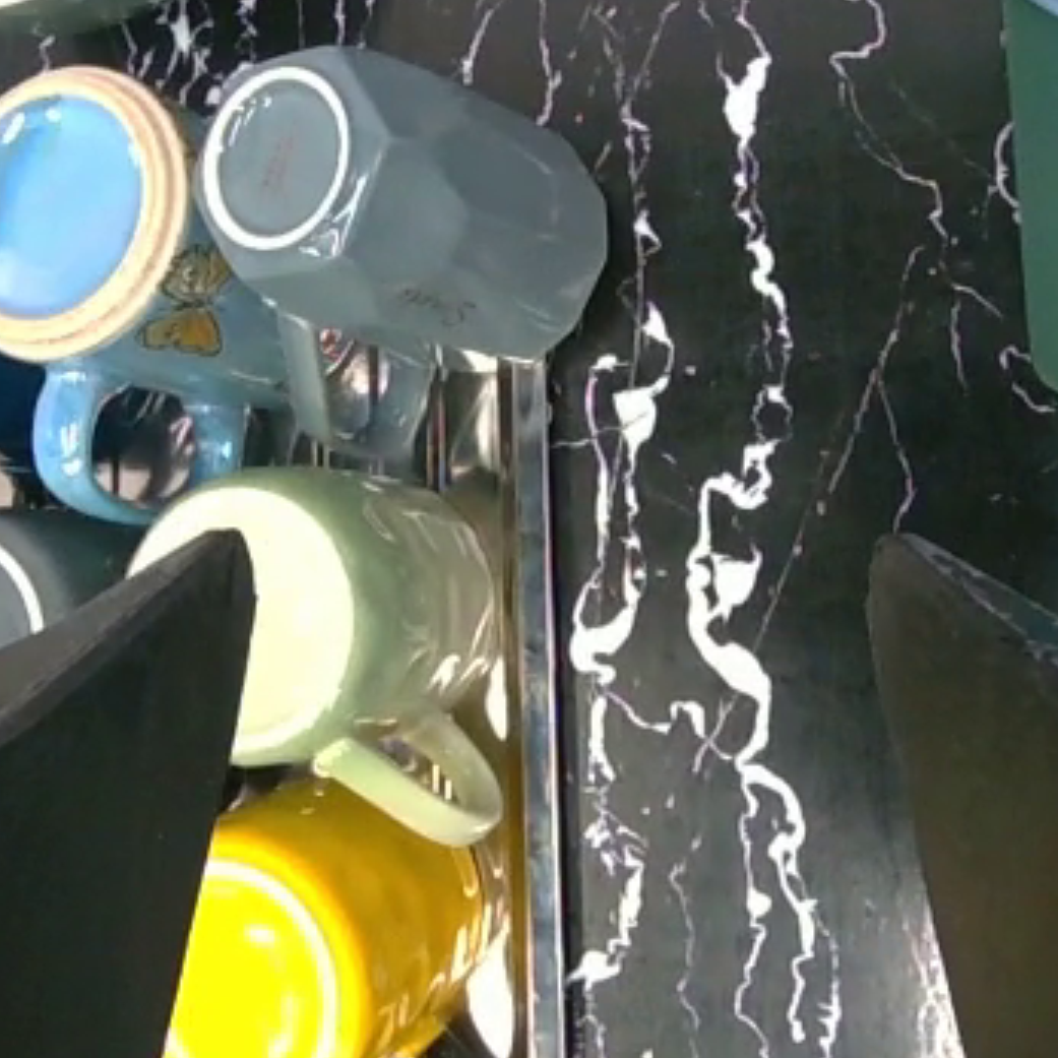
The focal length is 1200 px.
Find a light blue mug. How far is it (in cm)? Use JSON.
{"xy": [83, 263], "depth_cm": 32.0}
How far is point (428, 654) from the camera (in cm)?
34.6
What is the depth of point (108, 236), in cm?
31.8
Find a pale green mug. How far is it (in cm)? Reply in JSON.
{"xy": [373, 635], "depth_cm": 31.8}
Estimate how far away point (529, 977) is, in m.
0.374
